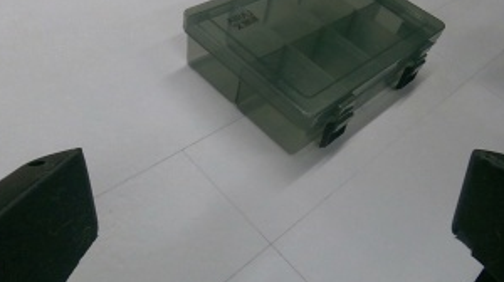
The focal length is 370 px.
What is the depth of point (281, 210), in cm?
24.8
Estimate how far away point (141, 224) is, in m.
0.224
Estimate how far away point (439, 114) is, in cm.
33.5
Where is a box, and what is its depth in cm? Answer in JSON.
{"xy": [298, 52], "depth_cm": 27.7}
